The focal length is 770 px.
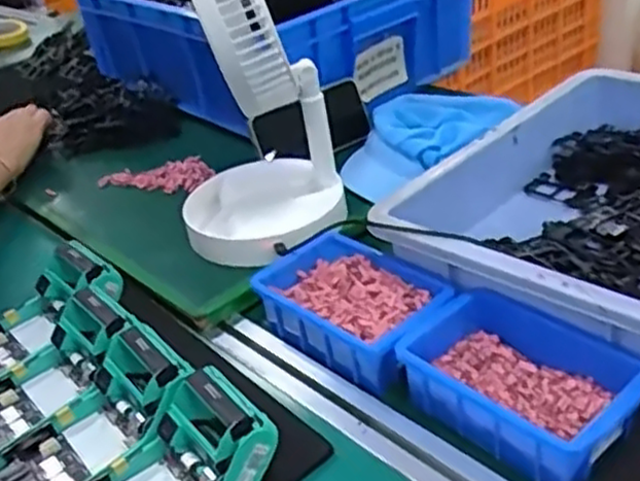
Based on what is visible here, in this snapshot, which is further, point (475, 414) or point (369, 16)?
point (369, 16)

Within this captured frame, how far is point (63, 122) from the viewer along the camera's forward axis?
970 millimetres

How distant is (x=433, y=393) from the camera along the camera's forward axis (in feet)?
1.723

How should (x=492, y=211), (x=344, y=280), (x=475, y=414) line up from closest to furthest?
(x=475, y=414) < (x=344, y=280) < (x=492, y=211)

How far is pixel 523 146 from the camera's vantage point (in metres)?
0.724

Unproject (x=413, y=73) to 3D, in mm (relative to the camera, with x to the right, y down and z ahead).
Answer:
(113, -203, 928)

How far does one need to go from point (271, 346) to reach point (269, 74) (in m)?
0.227

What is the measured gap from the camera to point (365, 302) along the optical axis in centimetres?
59.7

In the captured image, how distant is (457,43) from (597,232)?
38.5 centimetres

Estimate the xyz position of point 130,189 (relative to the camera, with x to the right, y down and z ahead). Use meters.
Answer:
(-0.210, -0.057, 0.840)

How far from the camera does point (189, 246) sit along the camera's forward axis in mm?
709

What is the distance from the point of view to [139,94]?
3.293 ft

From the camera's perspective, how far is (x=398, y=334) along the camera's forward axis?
0.543 meters

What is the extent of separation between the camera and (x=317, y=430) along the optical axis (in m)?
0.540

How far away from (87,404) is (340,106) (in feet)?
1.471

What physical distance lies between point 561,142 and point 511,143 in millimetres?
88

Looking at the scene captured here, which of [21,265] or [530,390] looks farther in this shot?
[21,265]

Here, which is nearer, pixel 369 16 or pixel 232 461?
pixel 232 461

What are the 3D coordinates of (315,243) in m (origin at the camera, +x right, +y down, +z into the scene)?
(-0.004, 0.003, 0.649)

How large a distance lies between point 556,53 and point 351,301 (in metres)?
1.015

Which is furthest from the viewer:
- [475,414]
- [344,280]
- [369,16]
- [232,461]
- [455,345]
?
[369,16]

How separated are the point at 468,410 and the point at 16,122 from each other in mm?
639

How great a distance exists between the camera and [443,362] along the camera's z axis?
55.1cm
